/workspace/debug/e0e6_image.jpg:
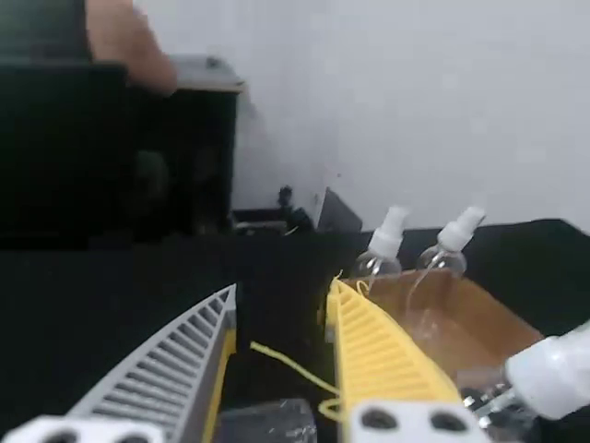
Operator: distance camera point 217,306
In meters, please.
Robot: 0.118 meters
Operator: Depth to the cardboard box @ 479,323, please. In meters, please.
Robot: 0.422 meters
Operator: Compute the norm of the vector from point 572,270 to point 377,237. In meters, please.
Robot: 0.399 meters
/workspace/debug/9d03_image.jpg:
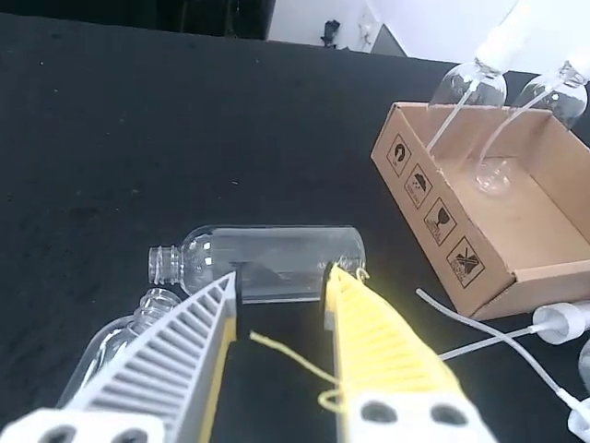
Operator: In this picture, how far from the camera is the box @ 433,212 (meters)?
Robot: 0.285 meters
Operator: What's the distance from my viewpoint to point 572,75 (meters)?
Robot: 0.291 meters
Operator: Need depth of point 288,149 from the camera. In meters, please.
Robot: 0.340 meters
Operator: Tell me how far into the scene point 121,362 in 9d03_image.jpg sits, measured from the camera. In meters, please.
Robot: 0.089 meters
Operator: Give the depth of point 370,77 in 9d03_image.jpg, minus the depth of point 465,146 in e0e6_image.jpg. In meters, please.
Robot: -0.424 meters
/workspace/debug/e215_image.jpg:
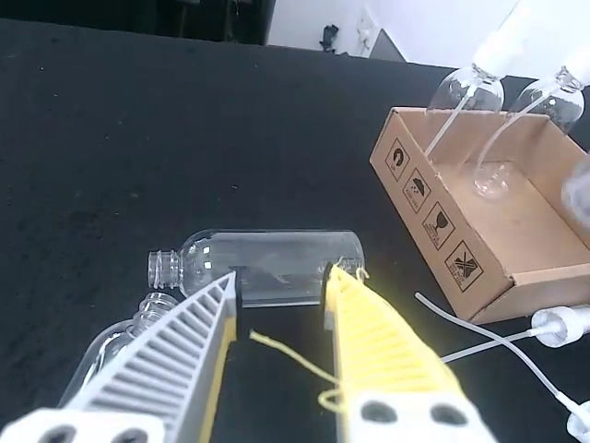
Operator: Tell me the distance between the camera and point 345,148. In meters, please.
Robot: 0.364 meters
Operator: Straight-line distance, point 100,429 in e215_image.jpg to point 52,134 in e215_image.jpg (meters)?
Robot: 0.277 meters
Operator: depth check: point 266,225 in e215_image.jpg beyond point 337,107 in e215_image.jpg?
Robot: nope
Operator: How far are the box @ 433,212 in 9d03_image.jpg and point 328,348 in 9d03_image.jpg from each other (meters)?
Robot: 0.119 meters
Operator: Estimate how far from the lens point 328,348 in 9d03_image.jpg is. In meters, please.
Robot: 0.234 meters
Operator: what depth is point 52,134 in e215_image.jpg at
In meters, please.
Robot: 0.295 meters
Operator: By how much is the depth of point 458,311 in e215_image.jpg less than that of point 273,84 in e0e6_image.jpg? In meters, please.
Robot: 1.198 meters
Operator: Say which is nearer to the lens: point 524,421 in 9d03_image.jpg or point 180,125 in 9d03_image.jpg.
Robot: point 524,421 in 9d03_image.jpg
